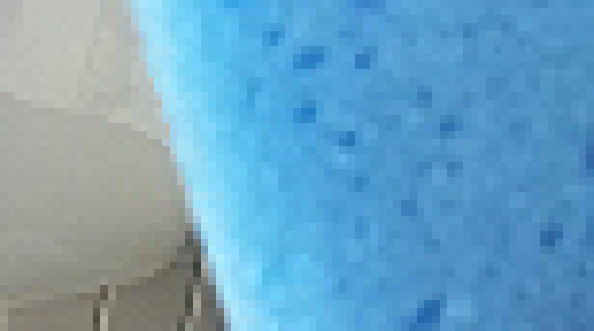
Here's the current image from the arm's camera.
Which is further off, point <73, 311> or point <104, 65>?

Point <73, 311>.

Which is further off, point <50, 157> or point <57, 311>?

Point <57, 311>.

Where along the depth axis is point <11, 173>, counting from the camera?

32.1 centimeters.

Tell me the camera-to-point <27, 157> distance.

32.0 centimeters.

